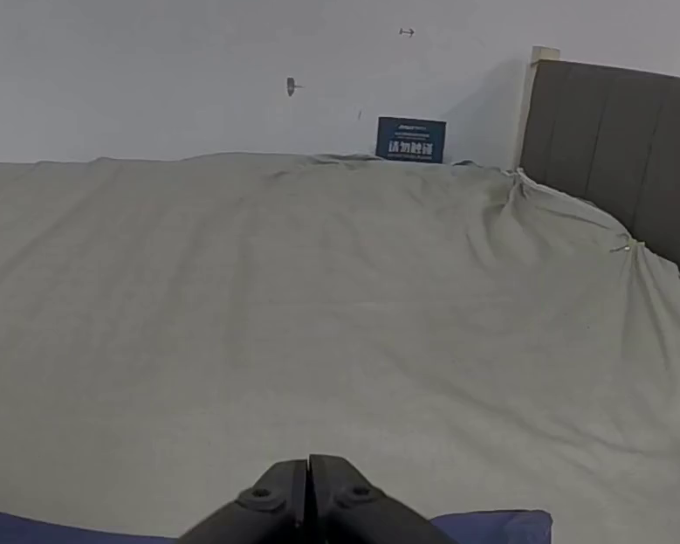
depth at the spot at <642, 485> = 31.8 cm.
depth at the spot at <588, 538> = 28.1 cm.
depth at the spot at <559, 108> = 97.7 cm.
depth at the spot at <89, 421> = 33.7 cm.
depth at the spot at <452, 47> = 113.4 cm.
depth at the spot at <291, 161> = 109.5 cm.
